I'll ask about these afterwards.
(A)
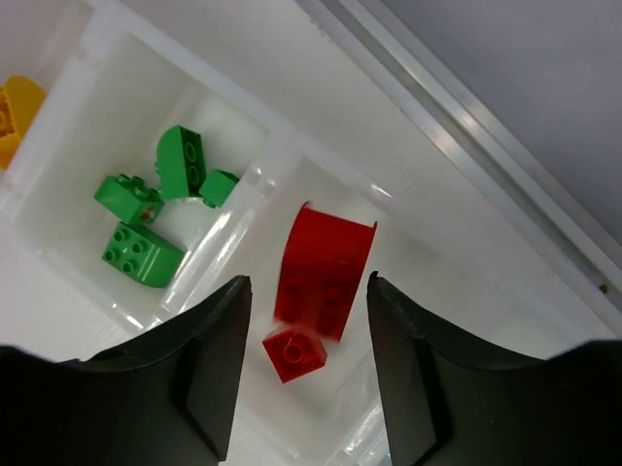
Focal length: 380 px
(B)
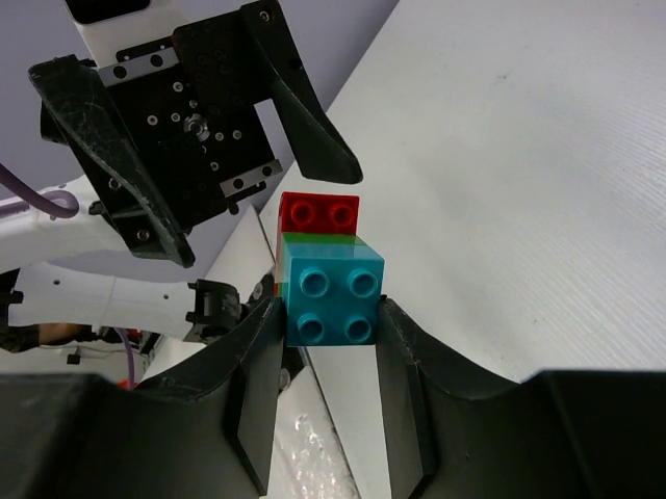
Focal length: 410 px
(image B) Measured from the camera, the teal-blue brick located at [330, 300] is 13.4 cm away.
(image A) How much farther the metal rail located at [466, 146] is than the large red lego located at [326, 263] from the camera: 10.9 cm.
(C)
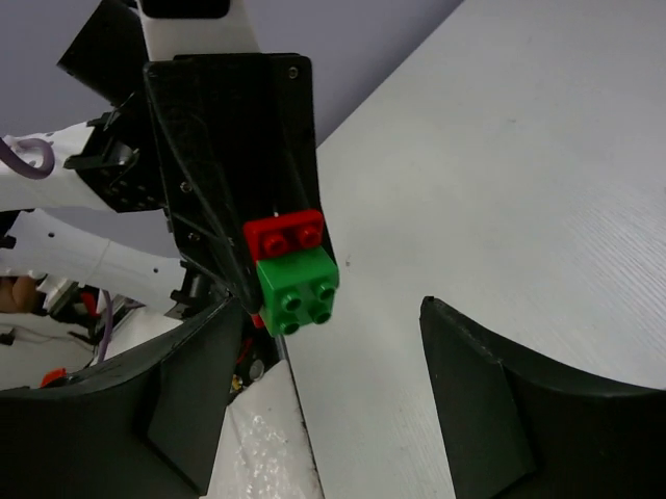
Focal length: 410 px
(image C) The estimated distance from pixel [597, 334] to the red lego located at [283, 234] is 29.5 cm.
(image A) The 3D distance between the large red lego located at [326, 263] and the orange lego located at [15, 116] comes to 24.8 cm.
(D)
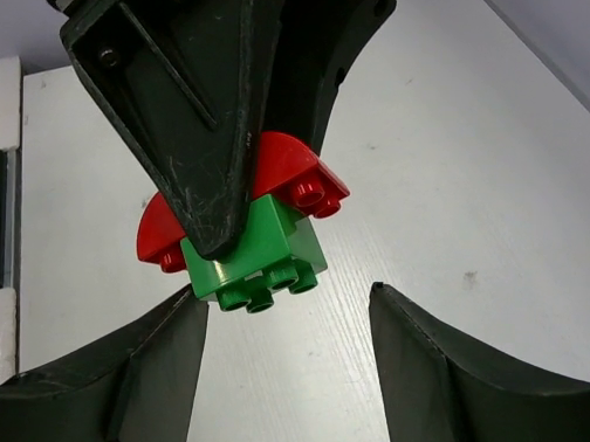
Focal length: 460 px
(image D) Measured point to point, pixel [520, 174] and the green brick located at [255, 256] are 49.3 cm apart.
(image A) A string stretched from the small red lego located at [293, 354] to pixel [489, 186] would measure 17.0 cm.
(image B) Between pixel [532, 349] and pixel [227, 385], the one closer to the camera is pixel [227, 385].
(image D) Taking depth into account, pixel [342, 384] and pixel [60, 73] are 57.0 cm apart.
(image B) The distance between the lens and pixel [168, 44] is 22.0 cm.
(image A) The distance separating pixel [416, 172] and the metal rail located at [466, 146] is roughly 4.0 cm.
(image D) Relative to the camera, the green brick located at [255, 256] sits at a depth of 12.3 cm.
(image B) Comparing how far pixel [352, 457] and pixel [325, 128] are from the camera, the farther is pixel [352, 457].
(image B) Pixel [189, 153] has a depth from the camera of 22.7 cm.
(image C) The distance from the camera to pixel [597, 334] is 33.1 cm.
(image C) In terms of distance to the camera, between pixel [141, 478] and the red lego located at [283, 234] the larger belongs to the red lego located at [283, 234].
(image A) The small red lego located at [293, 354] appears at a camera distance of 24.9 cm.
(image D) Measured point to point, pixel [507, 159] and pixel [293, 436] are 39.2 cm apart.
